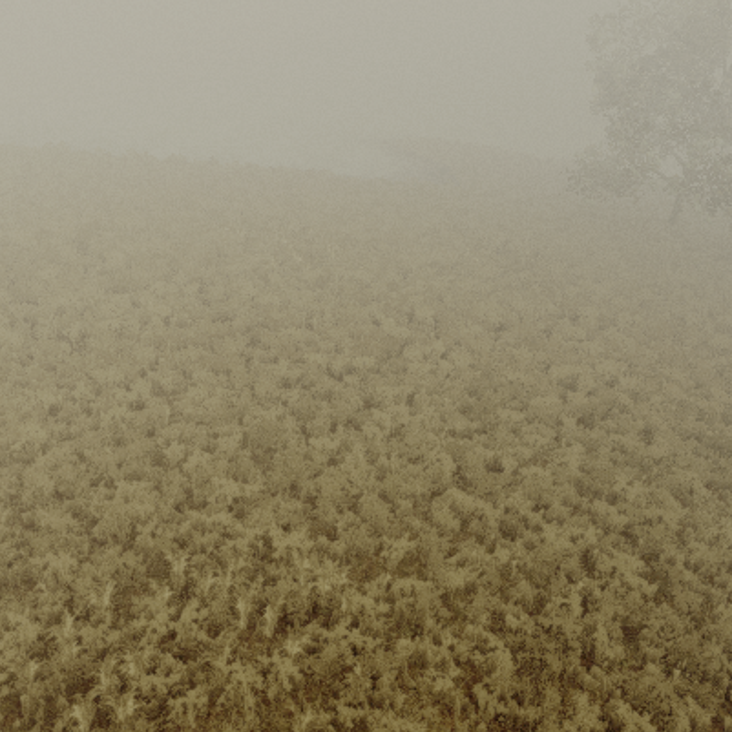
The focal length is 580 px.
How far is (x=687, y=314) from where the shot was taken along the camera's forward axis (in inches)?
824

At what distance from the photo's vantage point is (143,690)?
692cm

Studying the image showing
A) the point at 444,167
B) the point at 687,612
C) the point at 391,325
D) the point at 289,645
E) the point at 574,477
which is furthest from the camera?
the point at 444,167

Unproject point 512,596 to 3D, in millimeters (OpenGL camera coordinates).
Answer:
(2292, -3564, -9182)

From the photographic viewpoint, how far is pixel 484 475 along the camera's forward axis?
36.3 feet

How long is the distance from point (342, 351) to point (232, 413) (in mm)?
3769

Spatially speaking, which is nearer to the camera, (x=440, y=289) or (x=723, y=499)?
(x=723, y=499)

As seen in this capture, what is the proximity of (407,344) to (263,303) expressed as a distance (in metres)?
4.20

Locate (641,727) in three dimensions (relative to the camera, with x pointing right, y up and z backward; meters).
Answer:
(3.39, -4.41, -7.22)

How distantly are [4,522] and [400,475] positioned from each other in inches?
249

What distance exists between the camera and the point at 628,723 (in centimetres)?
729

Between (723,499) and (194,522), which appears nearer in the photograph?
(194,522)

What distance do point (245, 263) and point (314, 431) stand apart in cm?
842

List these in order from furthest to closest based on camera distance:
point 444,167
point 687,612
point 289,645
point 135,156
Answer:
point 444,167, point 135,156, point 687,612, point 289,645

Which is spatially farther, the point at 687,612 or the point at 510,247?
the point at 510,247

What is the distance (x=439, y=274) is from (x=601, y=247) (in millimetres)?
11055

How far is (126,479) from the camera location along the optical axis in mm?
10042

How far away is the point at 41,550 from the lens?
27.5ft

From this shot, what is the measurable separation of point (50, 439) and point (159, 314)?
17.5 feet

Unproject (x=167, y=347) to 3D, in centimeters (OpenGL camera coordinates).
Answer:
(-462, 46, -1379)

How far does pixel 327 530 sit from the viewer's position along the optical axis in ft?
33.0
